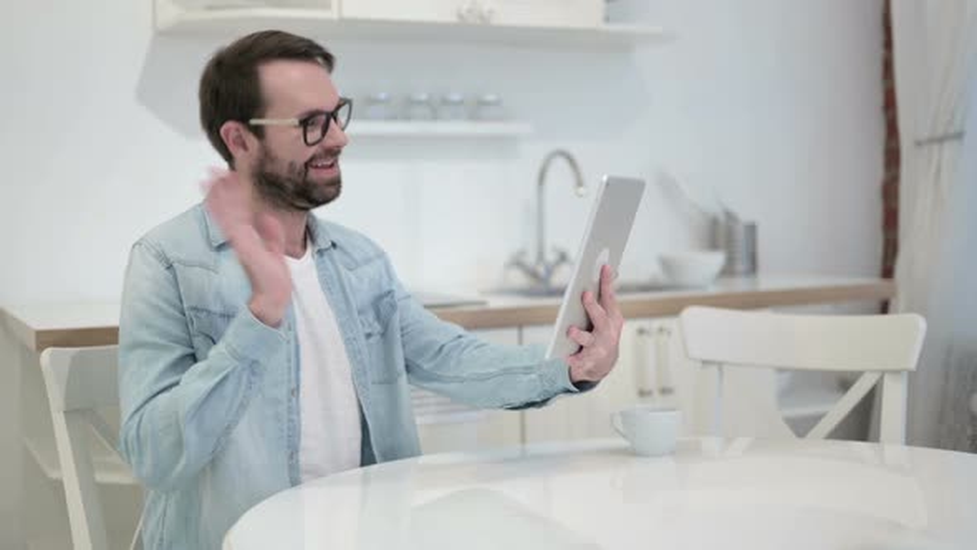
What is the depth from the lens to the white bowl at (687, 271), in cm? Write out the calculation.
Opposite edges: (658, 261), (725, 261)
Physical span across the line of sight ≈ 18.9 cm
Span in pixels = 725 - 658 = 67 px
Focal length ≈ 1240 px
Depth = focal length * physical span / span in pixels = 1240 * 18.9 / 67 = 349.8 cm
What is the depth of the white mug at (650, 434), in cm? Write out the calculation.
Opposite edges: (610, 422), (681, 422)
Physical span across the line of sight ≈ 10.0 cm
Span in pixels = 681 - 610 = 71 px
Depth = focal length * physical span / span in pixels = 1240 * 10.0 / 71 = 174.6 cm
